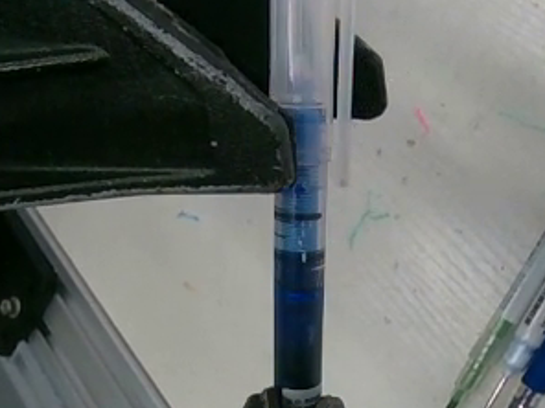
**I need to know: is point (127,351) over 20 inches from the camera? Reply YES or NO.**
NO

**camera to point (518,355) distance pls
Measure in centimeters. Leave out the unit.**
26.0

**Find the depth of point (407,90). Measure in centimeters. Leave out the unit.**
31.2

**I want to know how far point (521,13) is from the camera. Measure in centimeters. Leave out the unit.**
28.4

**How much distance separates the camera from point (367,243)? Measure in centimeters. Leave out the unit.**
31.5

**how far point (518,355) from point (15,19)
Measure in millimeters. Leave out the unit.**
209

